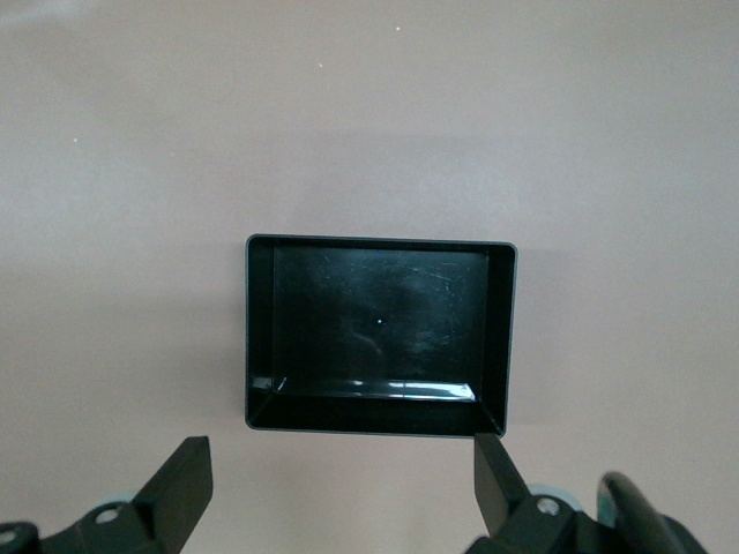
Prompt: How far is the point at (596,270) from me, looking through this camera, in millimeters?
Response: 629mm

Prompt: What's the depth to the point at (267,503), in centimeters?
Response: 67.7cm

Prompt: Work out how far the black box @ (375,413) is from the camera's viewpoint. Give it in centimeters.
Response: 59.4cm

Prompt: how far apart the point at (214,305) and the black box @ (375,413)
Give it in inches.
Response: 11.1in

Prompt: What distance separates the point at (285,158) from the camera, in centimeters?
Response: 63.2cm

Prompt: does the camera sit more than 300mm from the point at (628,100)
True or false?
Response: true

